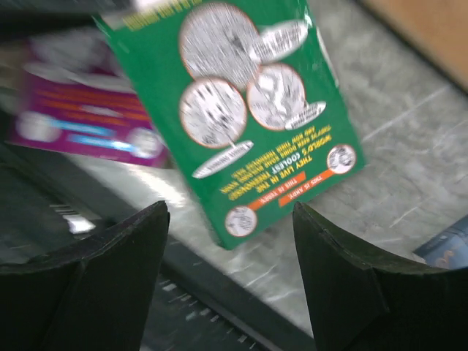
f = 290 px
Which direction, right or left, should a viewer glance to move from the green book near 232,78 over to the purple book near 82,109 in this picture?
left

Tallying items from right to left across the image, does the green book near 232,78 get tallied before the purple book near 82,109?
yes

